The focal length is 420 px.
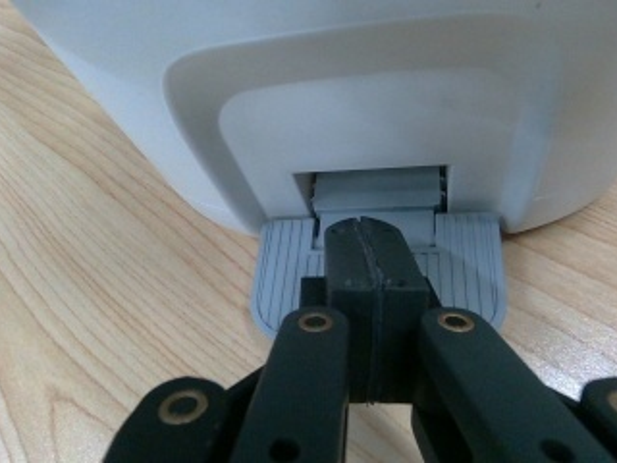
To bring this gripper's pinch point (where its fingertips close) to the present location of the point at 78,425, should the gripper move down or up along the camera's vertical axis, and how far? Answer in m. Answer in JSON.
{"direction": "down", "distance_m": 0.047}

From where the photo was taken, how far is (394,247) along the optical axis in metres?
0.09

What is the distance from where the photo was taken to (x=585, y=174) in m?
0.10

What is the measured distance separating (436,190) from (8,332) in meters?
0.15

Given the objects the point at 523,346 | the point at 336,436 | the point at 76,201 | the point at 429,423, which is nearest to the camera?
the point at 336,436

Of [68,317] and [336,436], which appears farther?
[68,317]

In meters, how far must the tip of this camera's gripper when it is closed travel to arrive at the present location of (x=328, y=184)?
0.03

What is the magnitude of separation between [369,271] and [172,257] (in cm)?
8.8

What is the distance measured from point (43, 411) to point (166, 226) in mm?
69

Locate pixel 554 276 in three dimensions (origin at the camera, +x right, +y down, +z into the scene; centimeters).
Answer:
(6.7, 1.2, 11.1)

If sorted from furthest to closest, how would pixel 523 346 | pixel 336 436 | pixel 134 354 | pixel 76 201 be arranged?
pixel 76 201, pixel 134 354, pixel 523 346, pixel 336 436

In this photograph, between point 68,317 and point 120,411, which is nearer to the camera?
point 120,411

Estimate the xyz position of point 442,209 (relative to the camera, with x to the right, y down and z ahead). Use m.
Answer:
(0.039, -0.007, 0.122)

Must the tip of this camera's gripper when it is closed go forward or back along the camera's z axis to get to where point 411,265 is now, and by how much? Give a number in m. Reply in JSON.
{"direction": "back", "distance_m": 0.028}

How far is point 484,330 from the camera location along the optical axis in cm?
6.8

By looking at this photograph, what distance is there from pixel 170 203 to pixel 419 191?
0.311 feet

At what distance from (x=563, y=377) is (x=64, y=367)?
0.469 ft

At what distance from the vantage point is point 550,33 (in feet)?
0.21

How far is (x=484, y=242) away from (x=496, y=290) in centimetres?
1.4

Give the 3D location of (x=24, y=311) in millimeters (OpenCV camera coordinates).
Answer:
(-100, 28, 150)

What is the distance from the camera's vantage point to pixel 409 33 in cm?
6.7

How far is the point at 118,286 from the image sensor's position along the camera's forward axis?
0.480 ft

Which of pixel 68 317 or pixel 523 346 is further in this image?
pixel 68 317

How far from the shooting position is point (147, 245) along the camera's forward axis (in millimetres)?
153

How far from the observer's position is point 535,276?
11.3cm

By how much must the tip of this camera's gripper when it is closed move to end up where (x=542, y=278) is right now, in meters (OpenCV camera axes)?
(0.051, 0.004, 0.000)

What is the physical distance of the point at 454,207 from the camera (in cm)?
11.7
